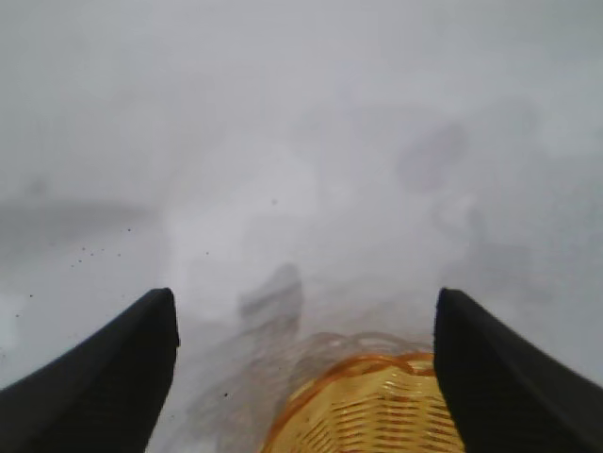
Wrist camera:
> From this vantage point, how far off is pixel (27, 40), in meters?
0.229 m.
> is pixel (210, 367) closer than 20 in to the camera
Yes.
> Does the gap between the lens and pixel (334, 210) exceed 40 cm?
No.
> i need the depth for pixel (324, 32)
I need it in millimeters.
274 mm.
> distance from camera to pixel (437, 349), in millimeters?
126 mm.
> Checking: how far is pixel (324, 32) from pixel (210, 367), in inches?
7.4 in.
